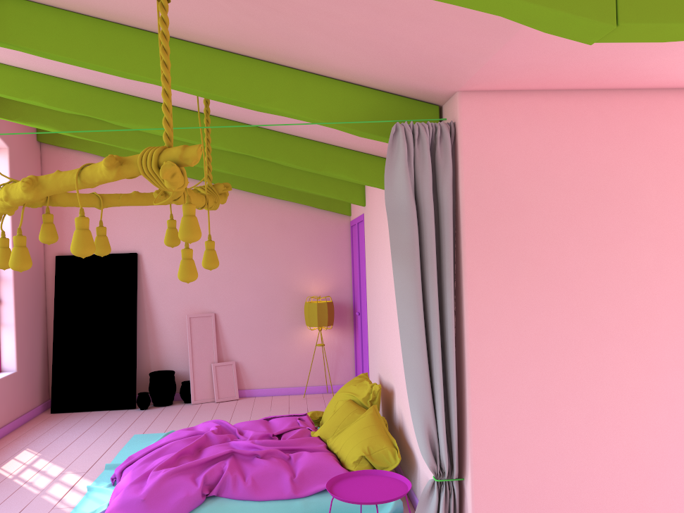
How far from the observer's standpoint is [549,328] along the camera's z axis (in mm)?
3478

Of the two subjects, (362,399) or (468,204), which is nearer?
(468,204)

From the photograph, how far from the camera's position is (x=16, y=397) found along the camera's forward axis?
7.97 m

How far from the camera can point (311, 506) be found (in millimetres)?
4788

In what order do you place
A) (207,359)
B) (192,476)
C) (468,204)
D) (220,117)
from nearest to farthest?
(468,204) → (192,476) → (220,117) → (207,359)

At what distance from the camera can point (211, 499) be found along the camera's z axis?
189 inches

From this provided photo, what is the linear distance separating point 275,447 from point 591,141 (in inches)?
139

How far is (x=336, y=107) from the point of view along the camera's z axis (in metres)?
3.71

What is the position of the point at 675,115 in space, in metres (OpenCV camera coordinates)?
(1.88, -0.80, 3.54)

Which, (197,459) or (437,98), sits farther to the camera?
(197,459)

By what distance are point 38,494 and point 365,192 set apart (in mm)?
4614

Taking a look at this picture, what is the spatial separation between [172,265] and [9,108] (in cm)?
303

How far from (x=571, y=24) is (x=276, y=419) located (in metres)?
5.31

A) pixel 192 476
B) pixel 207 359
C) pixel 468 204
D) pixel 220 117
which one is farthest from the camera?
pixel 207 359

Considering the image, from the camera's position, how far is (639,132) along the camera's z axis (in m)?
3.53

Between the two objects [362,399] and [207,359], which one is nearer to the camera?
[362,399]

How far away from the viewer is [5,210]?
10.1 feet

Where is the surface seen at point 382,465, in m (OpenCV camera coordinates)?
(0.32, 1.67, 4.98)

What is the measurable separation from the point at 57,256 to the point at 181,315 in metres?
1.95

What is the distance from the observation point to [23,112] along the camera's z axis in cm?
724

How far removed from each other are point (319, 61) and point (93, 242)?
1.60 m

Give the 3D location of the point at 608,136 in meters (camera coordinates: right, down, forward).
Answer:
(1.49, -0.67, 3.51)

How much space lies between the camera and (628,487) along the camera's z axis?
3.51m
